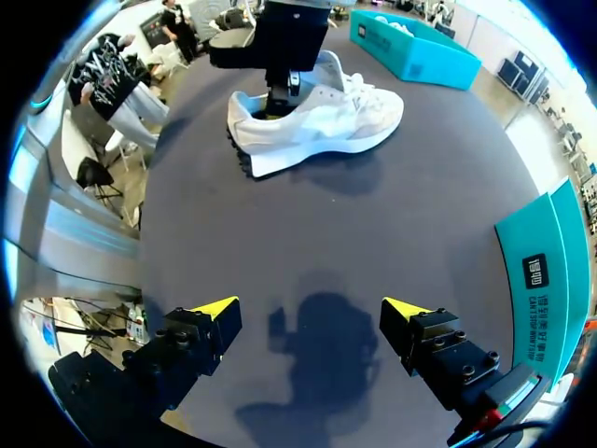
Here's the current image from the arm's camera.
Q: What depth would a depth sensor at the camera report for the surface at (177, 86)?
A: 44.2cm
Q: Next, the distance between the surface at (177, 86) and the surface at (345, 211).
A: 75.1cm
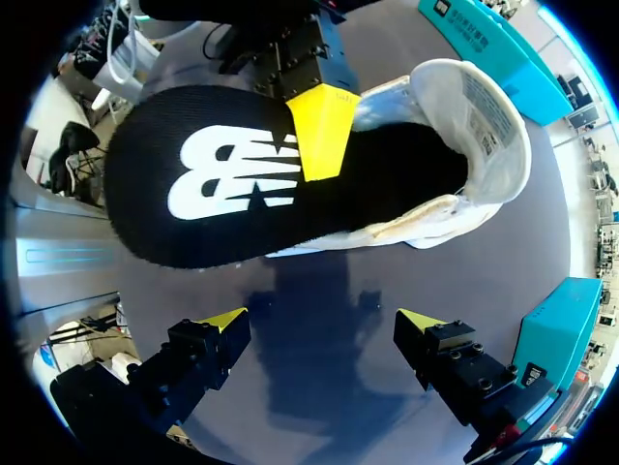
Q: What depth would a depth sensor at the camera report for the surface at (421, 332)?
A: 7.6cm
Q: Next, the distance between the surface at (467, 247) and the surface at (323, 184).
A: 21.2cm
